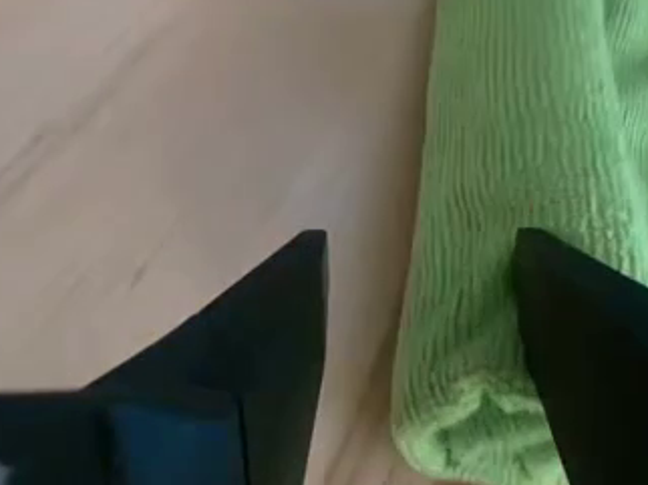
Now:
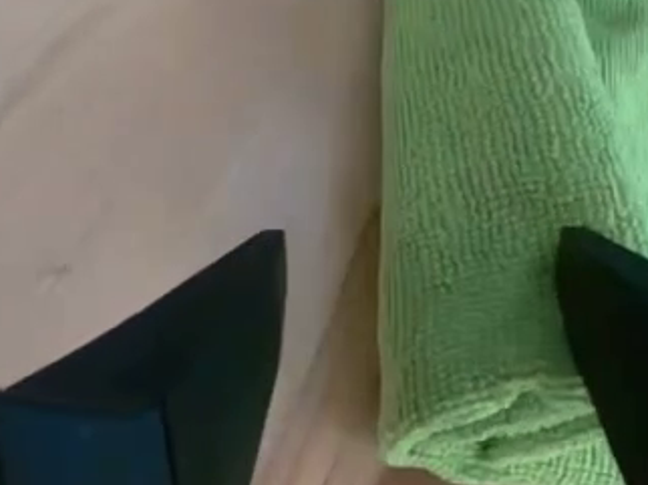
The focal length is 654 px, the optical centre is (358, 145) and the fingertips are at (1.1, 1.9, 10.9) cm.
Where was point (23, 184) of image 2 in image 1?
[99, 190]
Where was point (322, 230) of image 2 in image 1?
[366, 247]
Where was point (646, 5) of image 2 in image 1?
out of view
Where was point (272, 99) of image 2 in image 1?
[326, 120]
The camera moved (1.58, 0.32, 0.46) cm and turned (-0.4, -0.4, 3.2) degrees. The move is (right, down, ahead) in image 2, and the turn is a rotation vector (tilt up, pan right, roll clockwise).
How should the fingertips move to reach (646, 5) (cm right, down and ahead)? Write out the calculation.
In image 1: out of view, so can't triangulate
Depth: about 20.9 cm
Right of the camera = (x - centre x) * depth / focal length = (646 - 358) * 20.9 / 654 = 9.2 cm
Down from the camera = (y - centre y) * depth / focal length = (5 - 145) * 20.9 / 654 = -4.5 cm
From the fingertips = (right, down, depth) - fingertips = (9.2, -4.5, 20.9) - (1.1, 1.9, 10.9) = (8.1, -6.4, 10.0) cm
Would closing now pinch that exact spot? no
